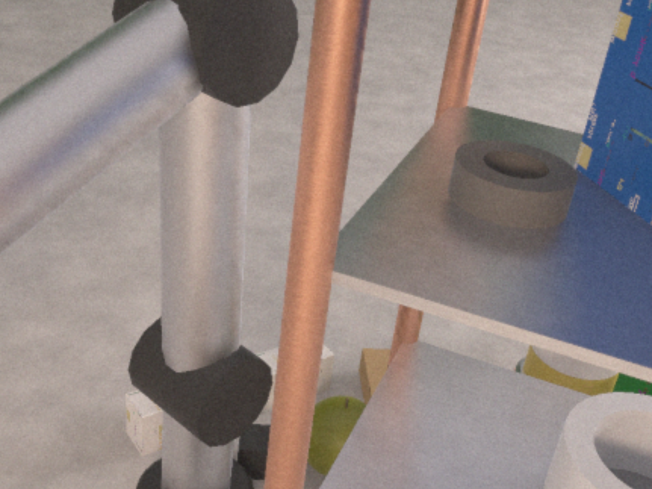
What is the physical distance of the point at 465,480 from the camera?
0.493m

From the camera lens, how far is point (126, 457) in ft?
2.411

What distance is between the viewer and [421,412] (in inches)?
21.36

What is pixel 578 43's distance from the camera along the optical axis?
2214 millimetres

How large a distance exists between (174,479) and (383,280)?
1.219 feet

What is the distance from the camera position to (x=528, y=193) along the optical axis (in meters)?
0.374

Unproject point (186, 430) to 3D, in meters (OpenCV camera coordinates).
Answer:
(-0.101, 0.135, 0.603)

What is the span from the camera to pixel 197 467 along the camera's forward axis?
62.0 centimetres

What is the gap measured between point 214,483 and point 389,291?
0.369 metres

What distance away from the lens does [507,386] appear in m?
0.577

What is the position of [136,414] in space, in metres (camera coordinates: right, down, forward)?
(-0.165, 0.148, 0.725)

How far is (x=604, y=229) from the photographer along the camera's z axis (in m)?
0.392

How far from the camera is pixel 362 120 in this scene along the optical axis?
1526 mm

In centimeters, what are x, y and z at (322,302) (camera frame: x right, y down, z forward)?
(-0.1, 2.3, 33.4)

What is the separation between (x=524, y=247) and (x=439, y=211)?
4.4 centimetres
